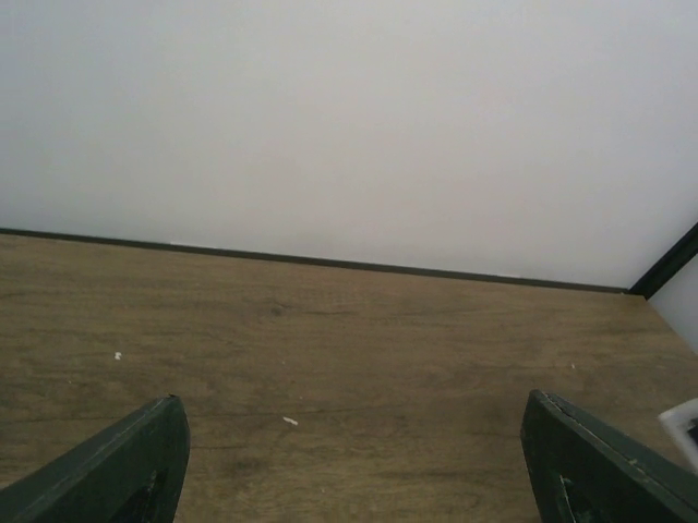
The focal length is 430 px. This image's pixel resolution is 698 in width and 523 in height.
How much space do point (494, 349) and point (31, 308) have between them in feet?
1.816

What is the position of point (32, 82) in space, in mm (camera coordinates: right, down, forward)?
(-318, -181, 418)

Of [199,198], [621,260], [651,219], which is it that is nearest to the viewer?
[199,198]

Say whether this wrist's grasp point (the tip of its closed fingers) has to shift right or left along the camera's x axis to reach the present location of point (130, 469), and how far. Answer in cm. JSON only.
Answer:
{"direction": "left", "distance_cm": 3.8}

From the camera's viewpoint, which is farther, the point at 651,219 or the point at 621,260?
the point at 621,260

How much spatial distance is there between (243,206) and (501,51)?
1.206 ft

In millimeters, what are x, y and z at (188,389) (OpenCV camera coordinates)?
(-162, 122, 416)

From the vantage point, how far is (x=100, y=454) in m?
0.065

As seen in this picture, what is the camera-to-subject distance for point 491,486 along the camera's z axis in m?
0.434

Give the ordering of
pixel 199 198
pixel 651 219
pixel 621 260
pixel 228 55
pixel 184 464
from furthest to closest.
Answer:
pixel 621 260
pixel 651 219
pixel 199 198
pixel 228 55
pixel 184 464

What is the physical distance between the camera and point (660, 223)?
768 mm

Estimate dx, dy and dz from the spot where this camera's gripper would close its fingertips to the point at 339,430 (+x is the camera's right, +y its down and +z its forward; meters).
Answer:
(-0.014, 0.133, 0.336)

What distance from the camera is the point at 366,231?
0.638m

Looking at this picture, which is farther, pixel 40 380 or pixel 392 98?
pixel 392 98

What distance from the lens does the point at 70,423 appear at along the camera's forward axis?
0.360 meters

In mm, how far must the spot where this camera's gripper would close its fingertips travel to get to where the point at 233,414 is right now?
353

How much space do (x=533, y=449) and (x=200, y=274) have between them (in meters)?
0.502

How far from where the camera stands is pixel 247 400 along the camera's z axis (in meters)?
0.425

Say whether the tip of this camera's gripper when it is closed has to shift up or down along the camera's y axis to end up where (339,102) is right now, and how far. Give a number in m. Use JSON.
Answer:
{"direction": "up", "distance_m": 0.224}

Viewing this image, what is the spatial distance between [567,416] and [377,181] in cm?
52.5

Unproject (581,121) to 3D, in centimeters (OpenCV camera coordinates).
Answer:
(31.4, -19.8, 58.3)

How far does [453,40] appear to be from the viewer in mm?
473

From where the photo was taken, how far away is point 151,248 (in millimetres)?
541

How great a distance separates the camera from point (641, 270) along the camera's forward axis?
857mm

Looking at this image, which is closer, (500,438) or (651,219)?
(500,438)

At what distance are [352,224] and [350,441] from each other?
308mm

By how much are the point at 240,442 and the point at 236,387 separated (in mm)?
59
